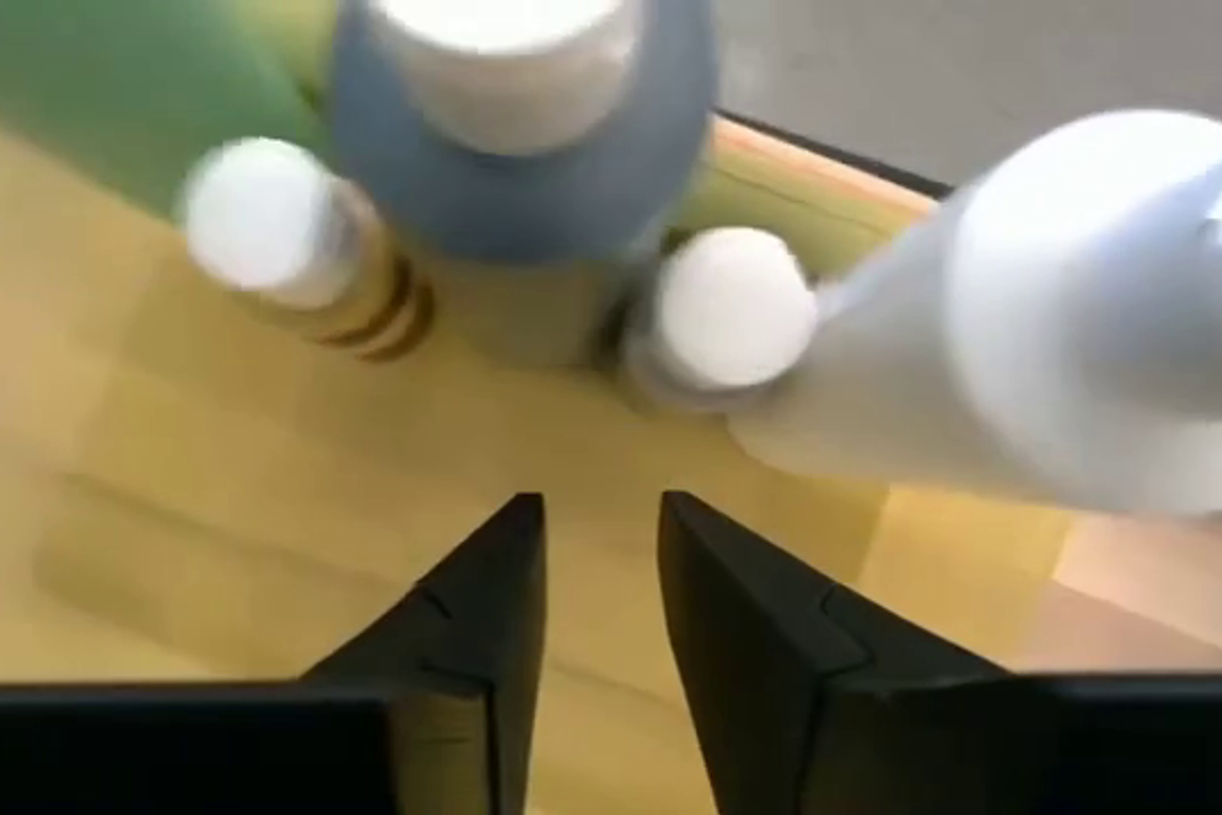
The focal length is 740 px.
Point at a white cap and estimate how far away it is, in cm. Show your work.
Location: (522, 137)
Endpoints: (401, 78), (631, 78)
Size in pixels = 631 − 401 = 230 px
Physical size ≈ 2.3 cm
Depth = focal length × physical size / size in pixels = 740 × 2.3 / 230 = 7.4 cm
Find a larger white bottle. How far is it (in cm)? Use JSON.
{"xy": [1063, 322], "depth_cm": 7.8}
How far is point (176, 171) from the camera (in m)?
0.150
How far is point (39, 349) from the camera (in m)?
0.226
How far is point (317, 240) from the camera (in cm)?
12.8
